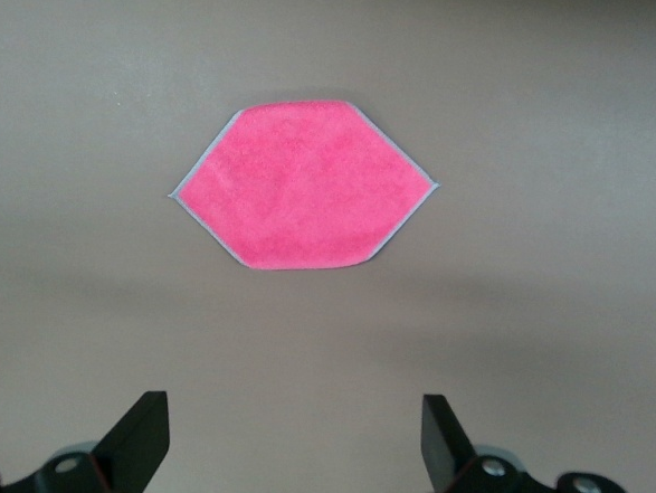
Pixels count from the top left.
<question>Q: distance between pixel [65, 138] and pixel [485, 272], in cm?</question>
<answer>Approx. 55.3 centimeters</answer>
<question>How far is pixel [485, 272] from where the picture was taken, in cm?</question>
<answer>Approx. 54.5 centimeters</answer>
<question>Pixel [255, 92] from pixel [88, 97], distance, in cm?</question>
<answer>Approx. 20.6 centimeters</answer>
